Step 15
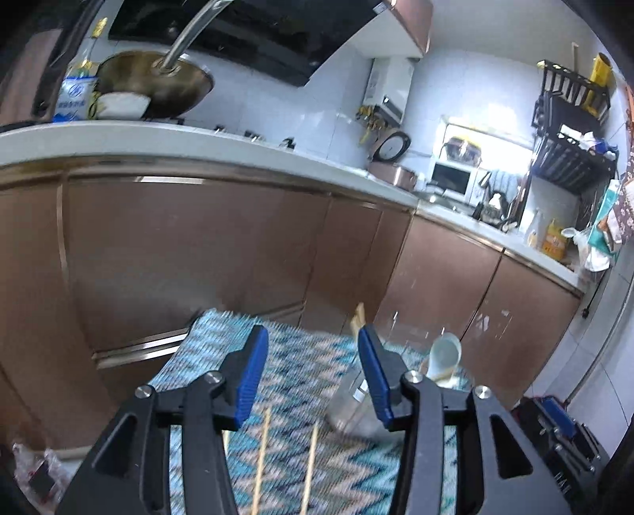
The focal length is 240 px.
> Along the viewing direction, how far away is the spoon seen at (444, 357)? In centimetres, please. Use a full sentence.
Judging by eye, the spoon seen at (444, 357) is 25.8 centimetres from the camera.
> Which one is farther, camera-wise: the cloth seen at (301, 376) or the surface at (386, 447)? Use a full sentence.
Of the cloth seen at (301, 376) and the surface at (386, 447), the more remote from the camera is the cloth seen at (301, 376).
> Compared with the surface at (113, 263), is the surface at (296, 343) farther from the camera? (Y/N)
Y.
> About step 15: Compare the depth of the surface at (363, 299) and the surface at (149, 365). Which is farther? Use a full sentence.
Given the surface at (363, 299) and the surface at (149, 365), the farther one from the lens is the surface at (363, 299).
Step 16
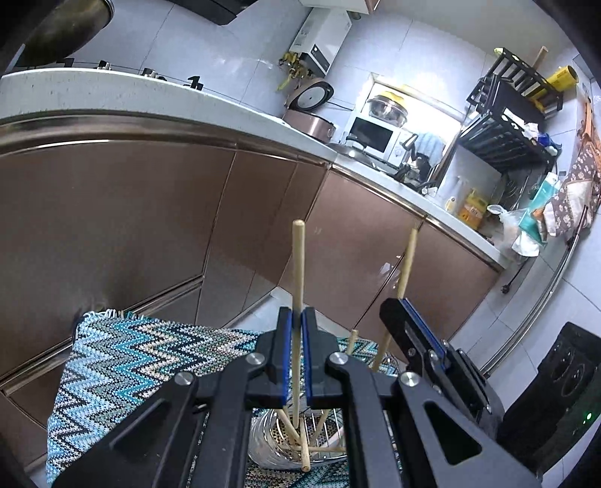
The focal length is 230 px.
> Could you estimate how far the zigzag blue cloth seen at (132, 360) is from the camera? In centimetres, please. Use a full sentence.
The camera is separated from the zigzag blue cloth seen at (132, 360) by 23.3 centimetres.
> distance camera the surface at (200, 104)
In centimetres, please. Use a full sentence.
The surface at (200, 104) has a depth from the camera of 25.7 centimetres.
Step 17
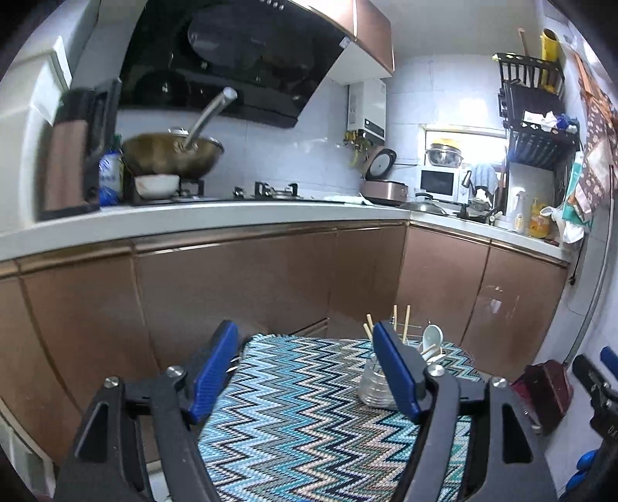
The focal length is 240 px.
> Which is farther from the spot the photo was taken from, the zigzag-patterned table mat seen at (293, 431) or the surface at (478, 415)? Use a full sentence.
Seen from the camera, of the zigzag-patterned table mat seen at (293, 431) and the surface at (478, 415) the further one is the zigzag-patterned table mat seen at (293, 431).
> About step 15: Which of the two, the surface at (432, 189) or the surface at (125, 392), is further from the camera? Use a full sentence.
Of the surface at (432, 189) and the surface at (125, 392), the one sitting further away is the surface at (432, 189).
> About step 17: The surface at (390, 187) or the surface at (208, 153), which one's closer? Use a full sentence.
Comparing the surface at (208, 153) and the surface at (390, 187), the smaller distance from the camera belongs to the surface at (208, 153).
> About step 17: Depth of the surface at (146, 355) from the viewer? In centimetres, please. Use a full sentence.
The picture puts the surface at (146, 355) at a depth of 38.8 centimetres.
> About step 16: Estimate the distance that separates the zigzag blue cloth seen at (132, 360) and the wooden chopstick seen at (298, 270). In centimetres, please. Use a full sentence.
The real-world distance between the zigzag blue cloth seen at (132, 360) and the wooden chopstick seen at (298, 270) is approximately 29.0 centimetres.
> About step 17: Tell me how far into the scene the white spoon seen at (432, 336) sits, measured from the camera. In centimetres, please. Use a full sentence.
Seen from the camera, the white spoon seen at (432, 336) lies at a depth of 36.6 centimetres.
